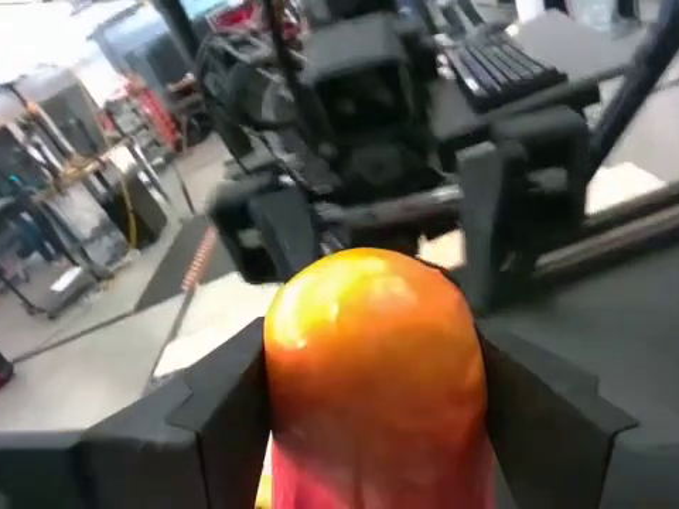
**Question:** depth of the surface at (31, 323)
**Answer:** 382.0 centimetres

**Question:** How far does the camera sit from the surface at (306, 389)?
**Answer:** 8.4 centimetres

**Question:** How far back from the lens is the surface at (249, 207)?
**Answer:** 23.2 centimetres

**Question:** Which one's further back, the surface at (166, 229) or the surface at (484, 55)?
**Answer:** the surface at (166, 229)

